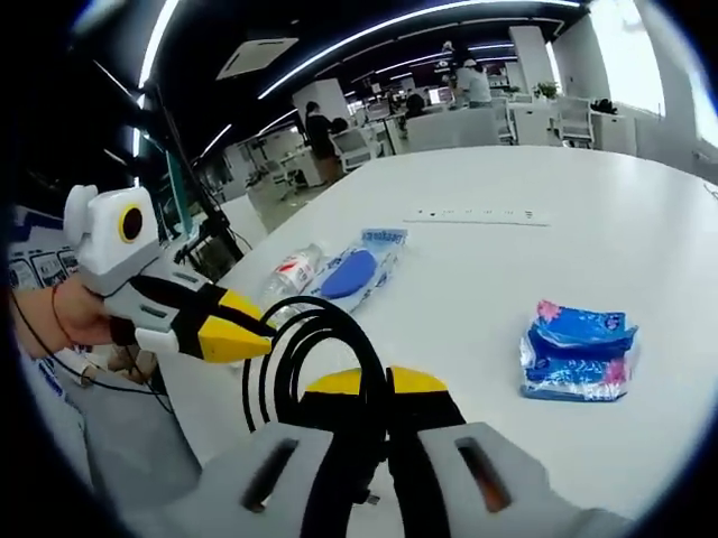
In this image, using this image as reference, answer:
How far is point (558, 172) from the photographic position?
0.454 m

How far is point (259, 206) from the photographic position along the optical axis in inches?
176.88

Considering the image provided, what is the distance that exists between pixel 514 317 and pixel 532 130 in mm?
2981

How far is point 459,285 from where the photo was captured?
298mm

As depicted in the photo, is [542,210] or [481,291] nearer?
[481,291]

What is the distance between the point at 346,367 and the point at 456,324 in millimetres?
136

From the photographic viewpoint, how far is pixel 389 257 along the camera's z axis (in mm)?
373

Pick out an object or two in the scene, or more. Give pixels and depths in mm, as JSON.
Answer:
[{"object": "bottle", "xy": [288, 274], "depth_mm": 369}]

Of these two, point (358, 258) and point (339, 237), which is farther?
point (339, 237)

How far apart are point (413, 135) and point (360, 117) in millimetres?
3228

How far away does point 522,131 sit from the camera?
2.070 metres

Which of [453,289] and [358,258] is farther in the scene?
[358,258]

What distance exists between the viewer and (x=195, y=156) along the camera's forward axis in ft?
12.854

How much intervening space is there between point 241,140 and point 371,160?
5099 millimetres

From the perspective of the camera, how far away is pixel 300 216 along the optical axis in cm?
74.2

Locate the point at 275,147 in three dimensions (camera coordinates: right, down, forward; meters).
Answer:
(-2.272, -2.710, 4.854)

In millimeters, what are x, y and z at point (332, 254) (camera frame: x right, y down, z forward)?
(-77, -12, 472)

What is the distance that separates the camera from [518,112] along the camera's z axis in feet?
6.397
